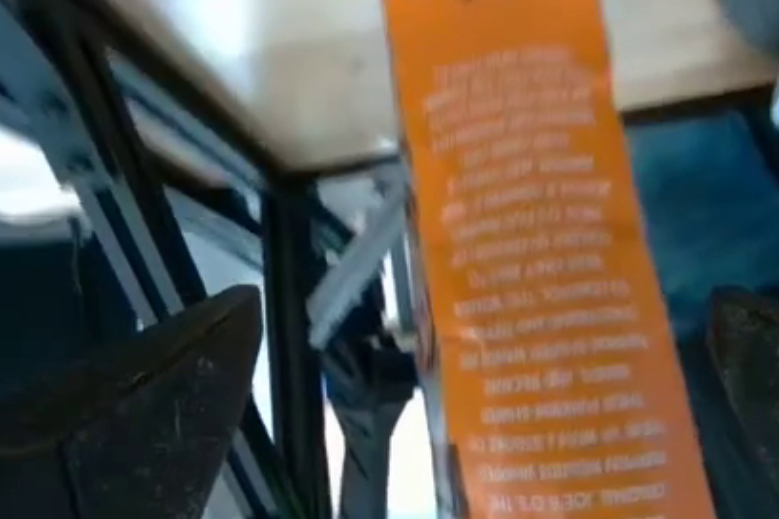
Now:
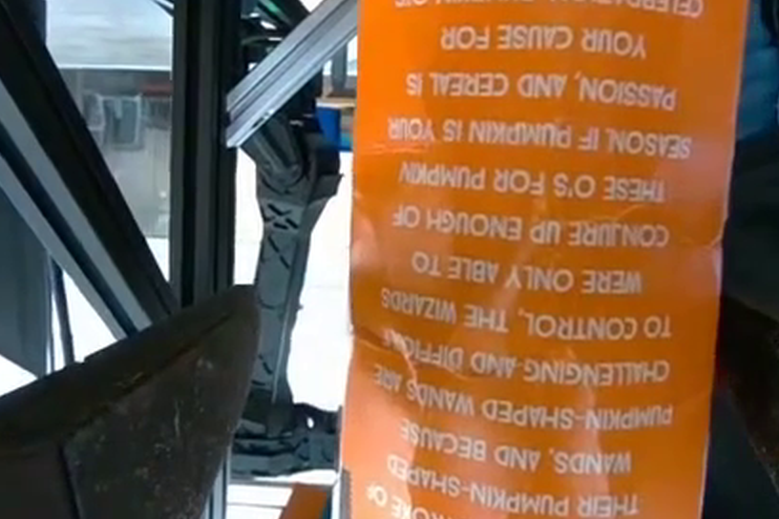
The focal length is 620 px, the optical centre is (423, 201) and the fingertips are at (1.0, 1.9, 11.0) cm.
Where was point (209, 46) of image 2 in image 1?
[289, 271]
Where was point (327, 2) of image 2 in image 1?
[371, 218]
